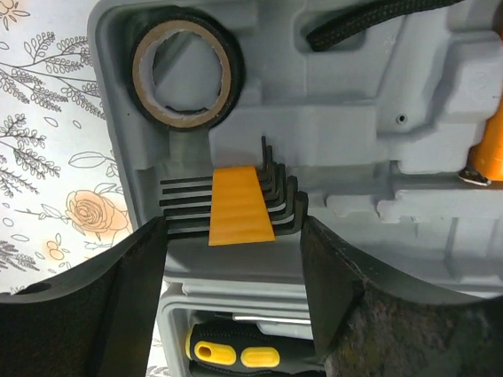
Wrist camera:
The black tape roll located at (170, 20) is approximately 1.6 in in width.
Looking through the camera, the black tape roll located at (170, 20) is about 4.7 in away.
